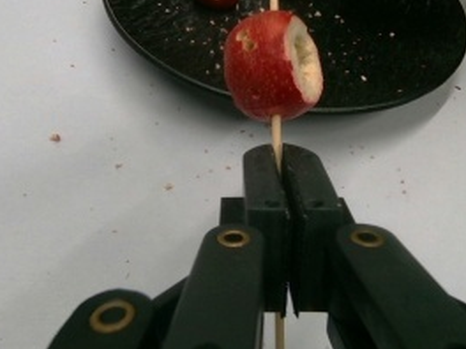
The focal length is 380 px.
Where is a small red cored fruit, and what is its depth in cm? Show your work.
Position in the image: (270, 62)
Endpoints: (260, 14), (283, 119)
Span in the image = √((283 − 260)² + (119 − 14)²) = 107 px
True span ≈ 2.4 cm
Depth = focal length × true span / span in the image = 380 × 2.4 / 107 = 8.5 cm
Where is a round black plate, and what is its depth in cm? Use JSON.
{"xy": [380, 9], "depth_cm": 23.7}
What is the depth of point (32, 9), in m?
0.221
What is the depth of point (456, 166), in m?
0.181
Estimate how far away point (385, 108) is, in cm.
17.0
